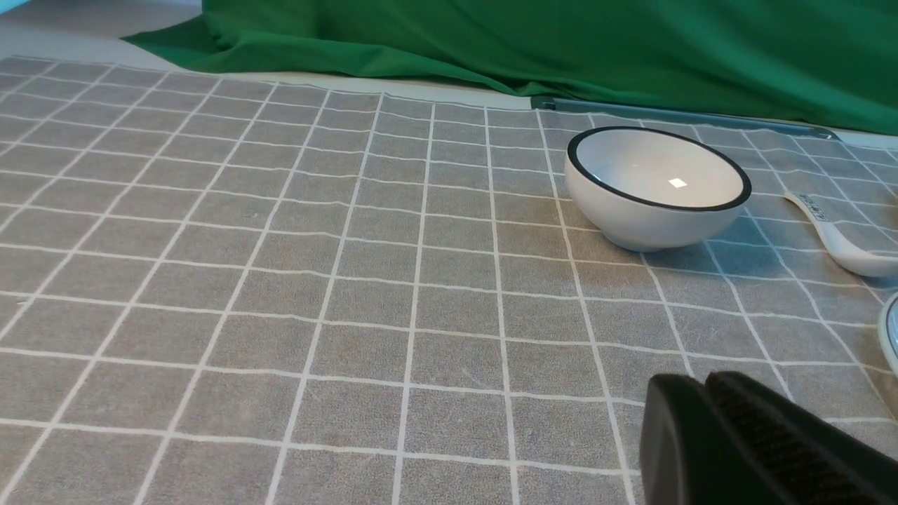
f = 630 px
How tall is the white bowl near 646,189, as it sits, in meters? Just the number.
0.052

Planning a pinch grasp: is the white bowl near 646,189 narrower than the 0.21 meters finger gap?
Yes.

